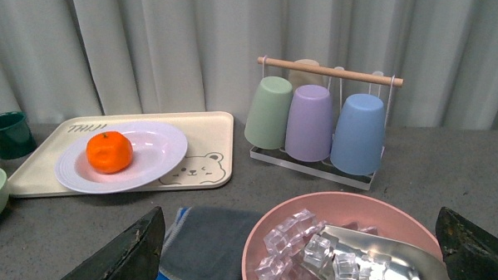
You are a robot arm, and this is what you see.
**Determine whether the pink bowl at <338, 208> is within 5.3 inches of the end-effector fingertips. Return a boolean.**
false

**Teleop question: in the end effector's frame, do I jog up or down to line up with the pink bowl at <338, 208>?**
down

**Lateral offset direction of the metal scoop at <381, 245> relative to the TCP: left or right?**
right

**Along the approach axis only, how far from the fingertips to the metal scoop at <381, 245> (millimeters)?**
164 millimeters

